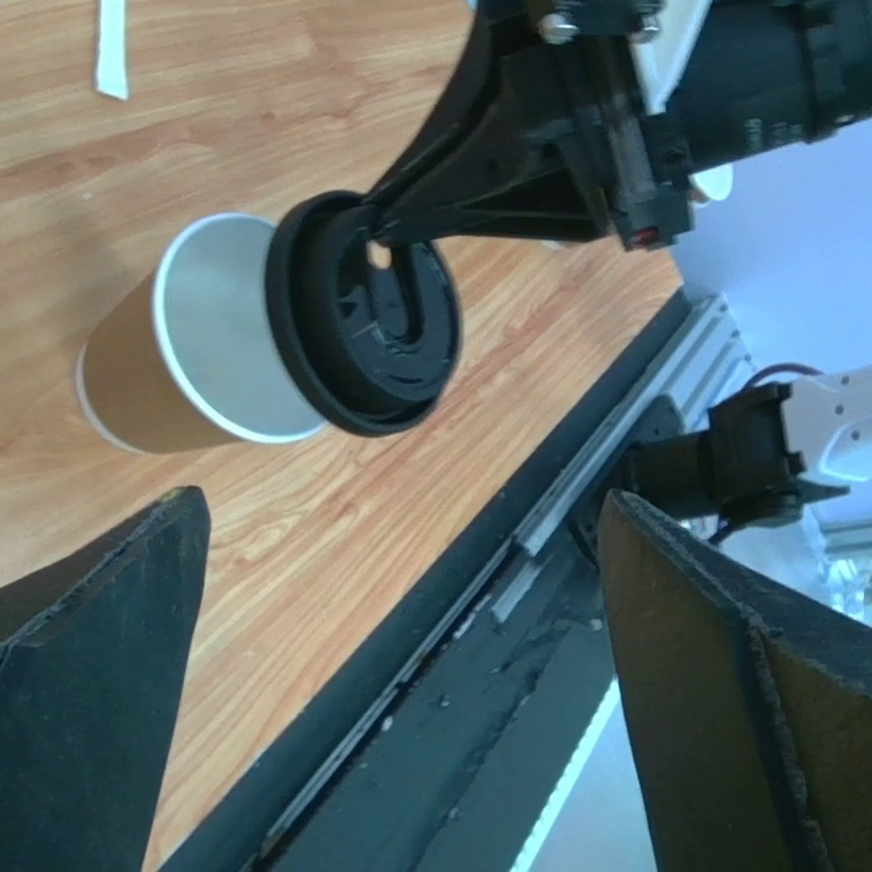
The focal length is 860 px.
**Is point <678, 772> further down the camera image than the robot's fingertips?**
yes

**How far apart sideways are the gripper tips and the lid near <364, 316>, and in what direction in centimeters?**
1.5 cm left

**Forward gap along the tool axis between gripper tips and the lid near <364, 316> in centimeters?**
12.6 cm

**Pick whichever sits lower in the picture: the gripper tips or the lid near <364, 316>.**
the gripper tips

